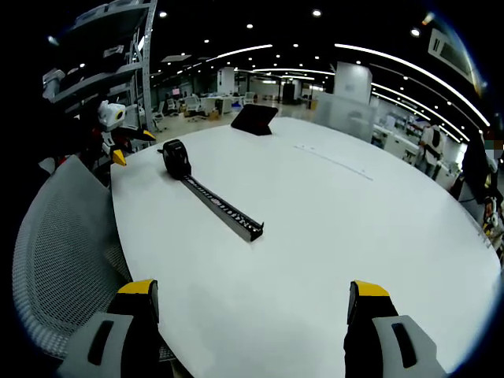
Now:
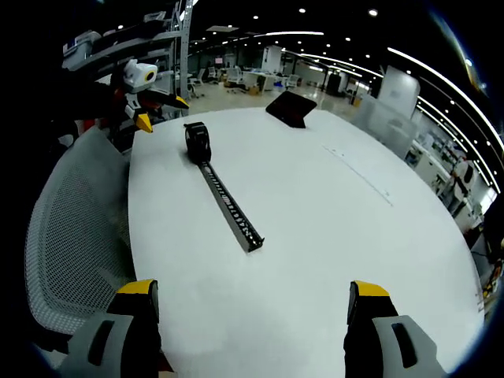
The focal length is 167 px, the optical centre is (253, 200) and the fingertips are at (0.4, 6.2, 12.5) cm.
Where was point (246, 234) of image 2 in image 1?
[244, 225]
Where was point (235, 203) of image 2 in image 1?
[226, 202]
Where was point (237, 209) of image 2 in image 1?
[229, 206]
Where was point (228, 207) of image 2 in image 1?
[220, 207]
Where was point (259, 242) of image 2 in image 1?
[259, 229]
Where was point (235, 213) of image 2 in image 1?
[228, 211]
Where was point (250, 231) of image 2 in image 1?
[247, 221]
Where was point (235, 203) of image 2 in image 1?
[225, 202]
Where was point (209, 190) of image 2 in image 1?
[197, 198]
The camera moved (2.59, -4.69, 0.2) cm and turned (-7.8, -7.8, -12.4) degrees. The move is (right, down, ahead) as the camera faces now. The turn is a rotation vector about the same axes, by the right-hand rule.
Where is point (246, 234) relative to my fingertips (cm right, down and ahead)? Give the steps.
Match in image 1: (244, 225)
Lens distortion: small
With the camera's turn undone = (244, 225) rotated by (7.8, 7.8, 12.4) degrees = (264, 202)
Shift in y = 202 - 234 = -32 px
Pixels from centre = 202 - 200 = 2 px
Depth = (focal length · move down - pixels from centre · move ahead) / shift = (167 · (-4.69) - 2 · 0.2) / (-32) = (-783.23 - 0.4) / (-32) = -783.63 / (-32) = 24.5 cm
Right of the camera = (x - centre x) · depth / focal length = (246 - 253) · 24.5 / 167 = -1.0 cm
Down from the camera = (y - centre y) · depth / focal length = (234 - 200) · 24.5 / 167 = 5.0 cm
Offset = (right, down, depth) - fingertips = (-1.0, 5.0, 24.5) - (0.4, 6.2, 12.5) = (-1.4, -1.2, 12.0) cm
Between the fingers? no
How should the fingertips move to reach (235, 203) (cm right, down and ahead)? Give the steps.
Match in image 1: (226, 202)
Lens distortion: small
With the camera's turn undone = (226, 202) rotated by (7.8, 7.8, 12.4) degrees = (251, 176)
Shift in y = 176 - 203 = -27 px
Pixels from centre = 176 - 200 = -24 px
Depth = (focal length · move down - pixels from centre · move ahead) / shift = (167 · (-4.69) - (-24) · 0.2) / (-27) = (-783.23 - (-4.8)) / (-27) = -778.43 / (-27) = 28.8 cm
Right of the camera = (x - centre x) · depth / focal length = (235 - 253) · 28.8 / 167 = -3.1 cm
Down from the camera = (y - centre y) · depth / focal length = (203 - 200) · 28.8 / 167 = 0.5 cm
Offset = (right, down, depth) - fingertips = (-3.1, 0.5, 28.8) - (0.4, 6.2, 12.5) = (-3.5, -5.7, 16.3) cm
Between the fingers? no
